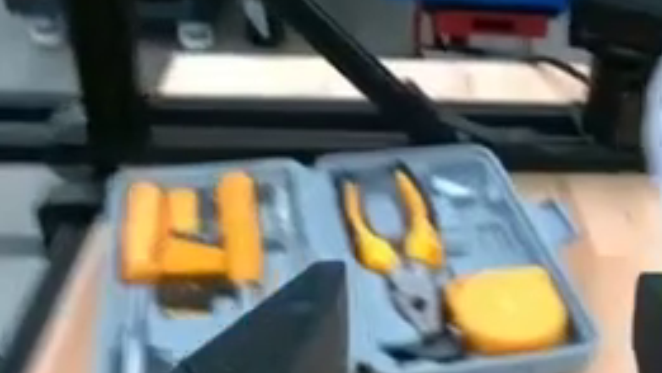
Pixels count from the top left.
[request] Is the spot at x=214, y=171 more than 20 cm from where the picture was taken? Yes or no?
[reply] yes
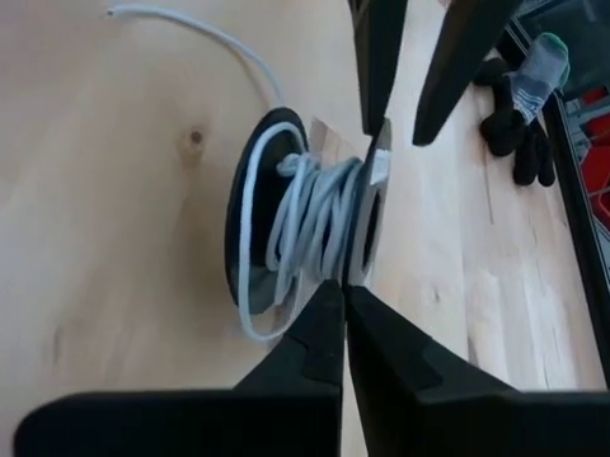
[request] Is the spot at x=323, y=216 more than 26 cm from where the picture was taken? Yes or no?
[reply] no
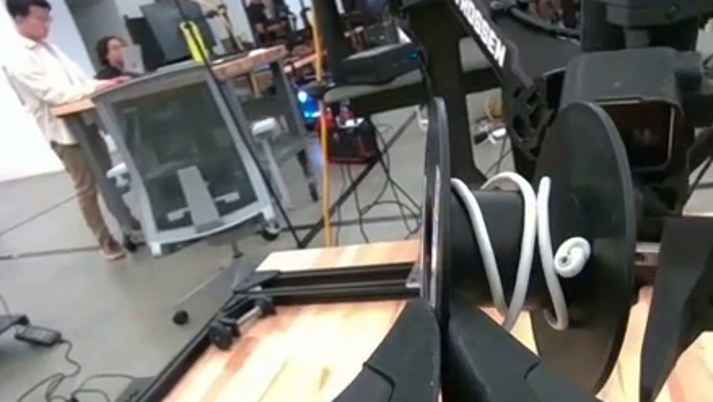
[request] Is the spot at x=61, y=353 more than 170 cm from where the picture was taken? Yes or no?
[reply] yes
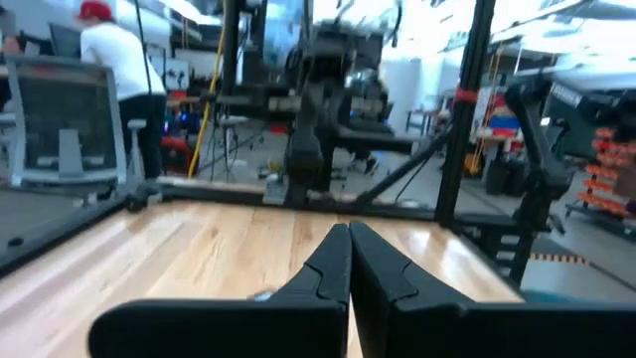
[request] Is the spot at x=287, y=101 more than 100 cm from where the picture was taken? Yes or no?
[reply] no
